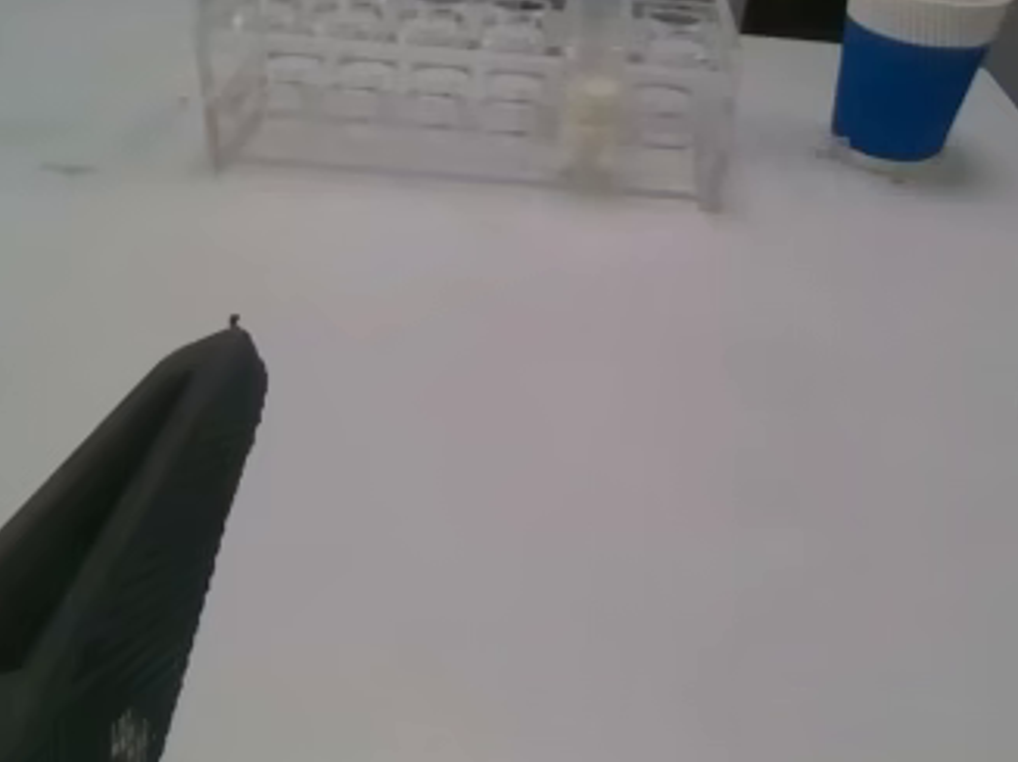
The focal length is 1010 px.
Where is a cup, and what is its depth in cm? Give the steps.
Pixel: (926, 1)
Endpoints: (844, 49), (979, 66)
Span in pixels = √((979 - 844)² + (66 - 49)²) = 136 px
True span ≈ 6.4 cm
Distance from the camera = focal length · true span / span in pixels = 1010 · 6.4 / 136 = 47.5 cm
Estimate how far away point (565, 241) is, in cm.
44.0
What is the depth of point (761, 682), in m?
0.27
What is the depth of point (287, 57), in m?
0.48
